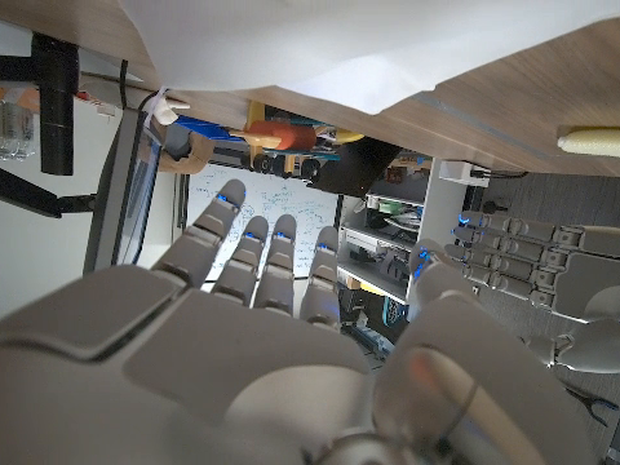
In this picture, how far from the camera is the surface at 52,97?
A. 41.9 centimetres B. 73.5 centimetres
A
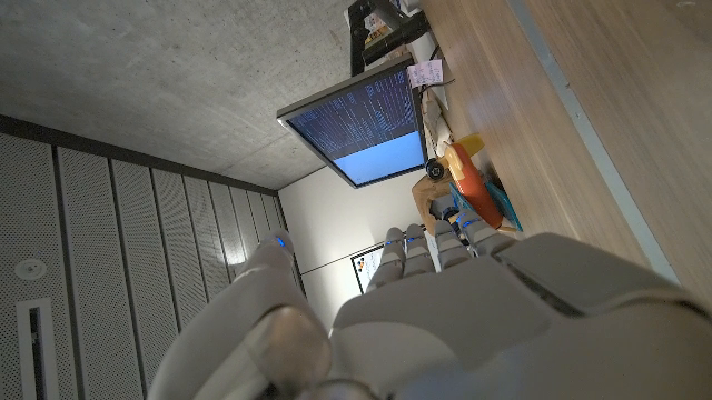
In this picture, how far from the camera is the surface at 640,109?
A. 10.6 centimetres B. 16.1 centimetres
B
